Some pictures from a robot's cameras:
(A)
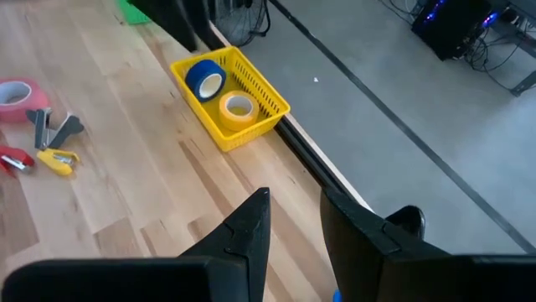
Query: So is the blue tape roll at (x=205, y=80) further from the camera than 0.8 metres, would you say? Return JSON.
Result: {"answer": false}
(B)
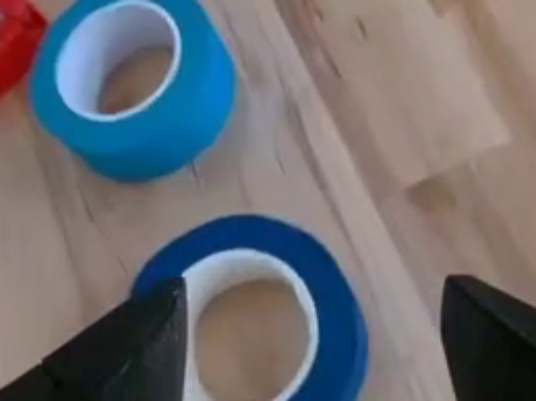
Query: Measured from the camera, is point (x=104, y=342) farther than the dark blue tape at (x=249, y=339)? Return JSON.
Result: {"answer": false}
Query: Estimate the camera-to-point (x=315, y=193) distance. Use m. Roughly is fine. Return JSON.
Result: {"answer_m": 0.20}
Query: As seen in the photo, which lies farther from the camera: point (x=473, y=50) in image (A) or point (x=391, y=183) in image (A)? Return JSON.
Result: {"answer": "point (x=473, y=50) in image (A)"}
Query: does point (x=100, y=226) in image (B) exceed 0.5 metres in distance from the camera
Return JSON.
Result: {"answer": false}
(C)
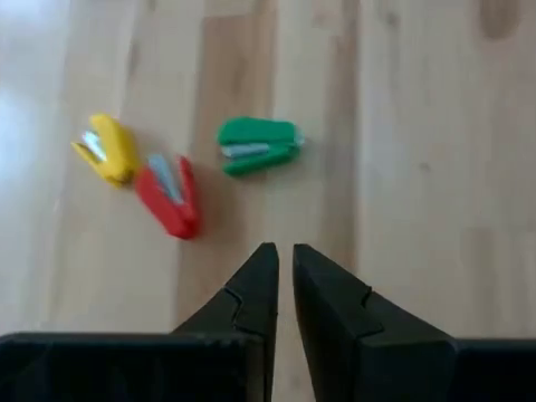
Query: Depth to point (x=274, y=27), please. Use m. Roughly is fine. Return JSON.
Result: {"answer_m": 0.20}
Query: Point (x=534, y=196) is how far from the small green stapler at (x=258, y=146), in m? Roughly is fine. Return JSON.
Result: {"answer_m": 0.12}
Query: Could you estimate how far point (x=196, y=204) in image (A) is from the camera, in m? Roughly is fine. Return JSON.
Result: {"answer_m": 0.34}
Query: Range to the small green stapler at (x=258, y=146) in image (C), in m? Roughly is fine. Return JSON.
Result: {"answer_m": 0.17}
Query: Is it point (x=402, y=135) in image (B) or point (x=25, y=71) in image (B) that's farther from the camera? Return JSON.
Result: {"answer": "point (x=25, y=71) in image (B)"}
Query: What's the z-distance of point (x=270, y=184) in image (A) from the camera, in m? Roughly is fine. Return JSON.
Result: {"answer_m": 0.38}
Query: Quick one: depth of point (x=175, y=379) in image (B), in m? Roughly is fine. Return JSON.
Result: {"answer_m": 0.09}
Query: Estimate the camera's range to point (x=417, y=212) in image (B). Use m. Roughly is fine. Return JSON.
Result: {"answer_m": 0.19}
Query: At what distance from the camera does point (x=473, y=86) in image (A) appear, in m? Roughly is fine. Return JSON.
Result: {"answer_m": 2.26}
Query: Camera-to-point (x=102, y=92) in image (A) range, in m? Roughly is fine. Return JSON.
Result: {"answer_m": 0.40}
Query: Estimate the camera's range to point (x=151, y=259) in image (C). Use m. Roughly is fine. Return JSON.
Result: {"answer_m": 0.18}
